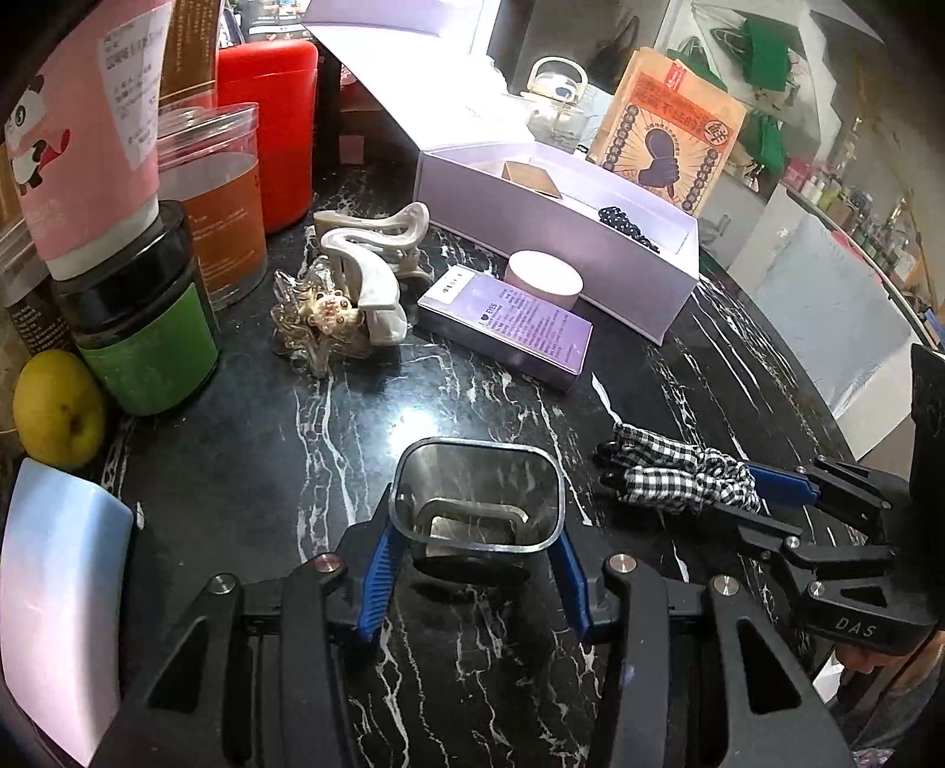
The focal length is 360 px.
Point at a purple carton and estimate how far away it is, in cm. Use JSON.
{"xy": [471, 308], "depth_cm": 18.5}
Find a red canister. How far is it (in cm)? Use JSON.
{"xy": [283, 147], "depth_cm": 17.9}
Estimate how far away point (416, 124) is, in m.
0.230
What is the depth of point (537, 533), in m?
0.097
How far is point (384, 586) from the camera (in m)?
0.080
